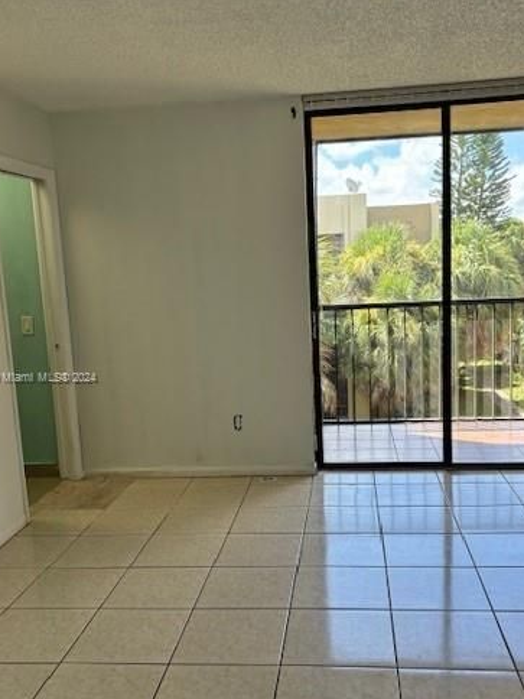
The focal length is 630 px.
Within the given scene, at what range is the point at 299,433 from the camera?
4204 millimetres

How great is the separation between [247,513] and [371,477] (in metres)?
0.97

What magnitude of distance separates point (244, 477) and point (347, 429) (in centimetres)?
120

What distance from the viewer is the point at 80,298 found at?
430cm

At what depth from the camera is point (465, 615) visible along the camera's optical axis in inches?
92.2

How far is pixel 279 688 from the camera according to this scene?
1.98m

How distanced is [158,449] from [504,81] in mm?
3169

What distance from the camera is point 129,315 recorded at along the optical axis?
14.0 feet

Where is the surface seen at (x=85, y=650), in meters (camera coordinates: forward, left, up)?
(2.25, 0.64, -1.09)

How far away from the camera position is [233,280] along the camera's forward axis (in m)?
4.16

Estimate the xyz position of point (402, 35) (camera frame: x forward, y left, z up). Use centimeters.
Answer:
(294, -64, 144)

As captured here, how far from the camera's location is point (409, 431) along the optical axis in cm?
496

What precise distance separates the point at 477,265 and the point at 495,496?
169 centimetres

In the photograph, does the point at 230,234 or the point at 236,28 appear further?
the point at 230,234

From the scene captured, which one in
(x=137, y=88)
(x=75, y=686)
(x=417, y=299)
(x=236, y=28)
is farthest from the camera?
(x=417, y=299)

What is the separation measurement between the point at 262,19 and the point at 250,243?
1.57m

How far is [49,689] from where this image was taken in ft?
6.69

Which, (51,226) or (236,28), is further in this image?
(51,226)

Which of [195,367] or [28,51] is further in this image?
[195,367]

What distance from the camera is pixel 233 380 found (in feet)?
13.9

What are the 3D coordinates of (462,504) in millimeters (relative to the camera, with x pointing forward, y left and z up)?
(3512, -1139, -882)

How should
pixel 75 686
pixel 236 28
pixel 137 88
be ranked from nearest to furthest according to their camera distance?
1. pixel 75 686
2. pixel 236 28
3. pixel 137 88

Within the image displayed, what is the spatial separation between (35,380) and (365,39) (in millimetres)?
2979
